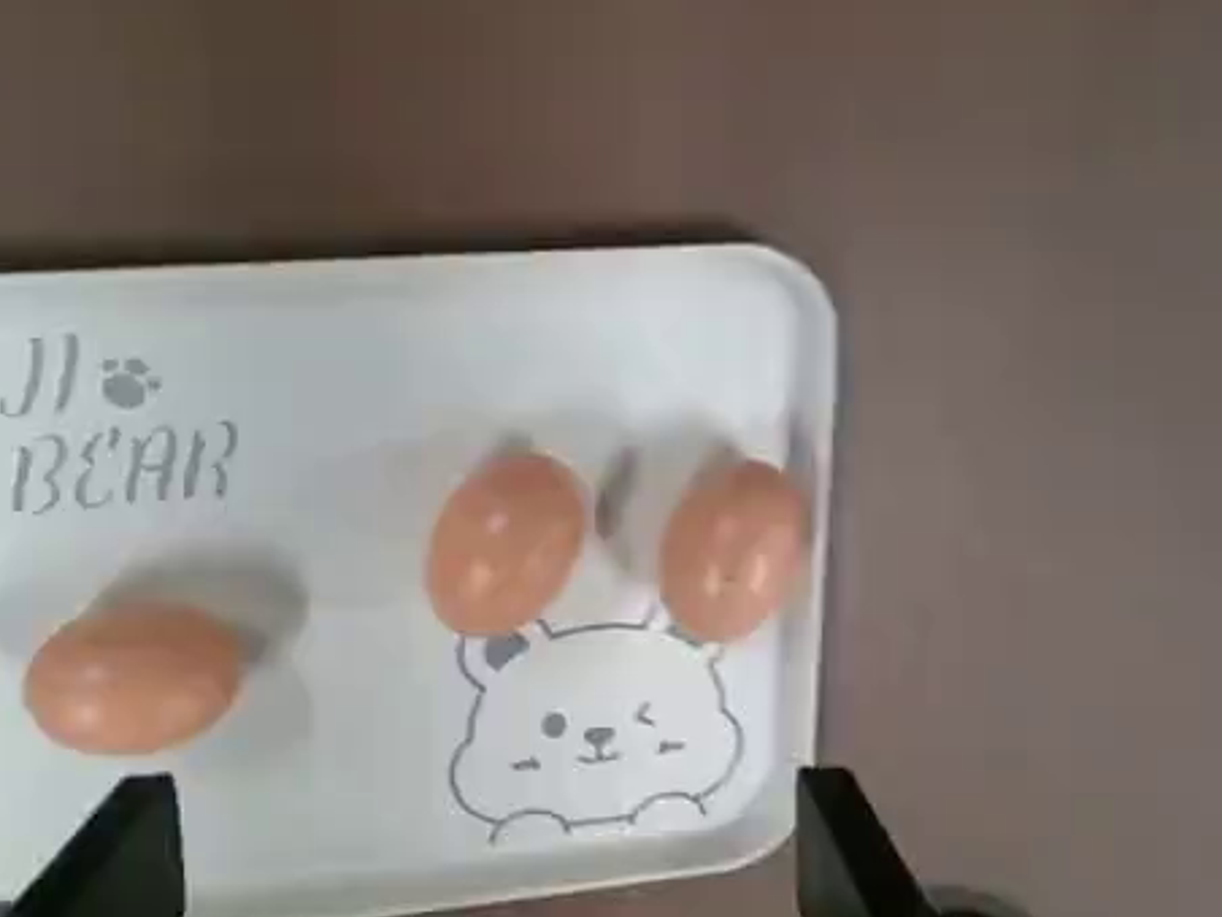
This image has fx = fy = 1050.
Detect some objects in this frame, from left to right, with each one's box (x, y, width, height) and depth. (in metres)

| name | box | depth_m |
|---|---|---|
| brown egg | [24, 601, 222, 154] | 0.300 |
| brown egg | [424, 452, 163, 184] | 0.300 |
| brown egg | [660, 460, 148, 181] | 0.317 |

